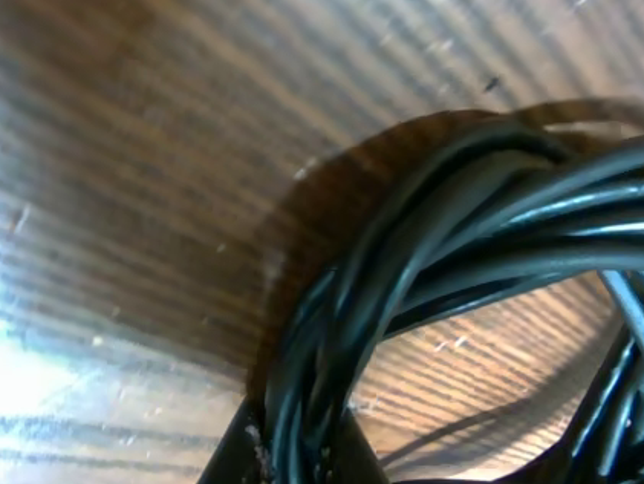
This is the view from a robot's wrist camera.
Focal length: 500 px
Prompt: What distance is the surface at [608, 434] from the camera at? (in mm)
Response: 119

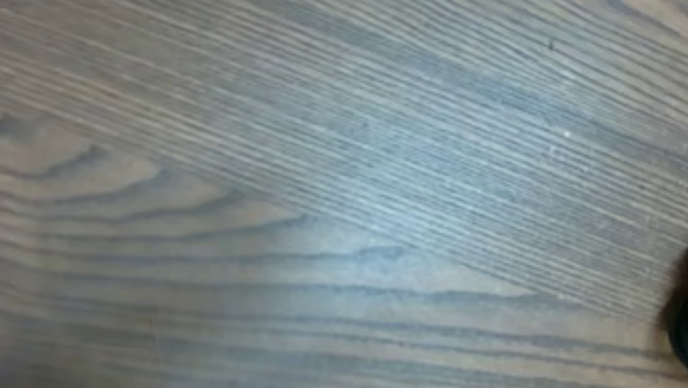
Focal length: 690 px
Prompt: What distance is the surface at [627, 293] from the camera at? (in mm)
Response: 332

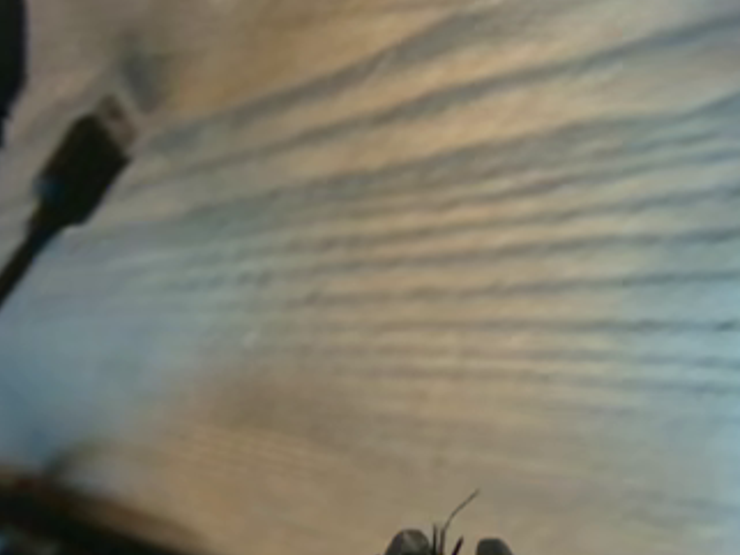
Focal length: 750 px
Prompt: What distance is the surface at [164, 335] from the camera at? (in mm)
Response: 252

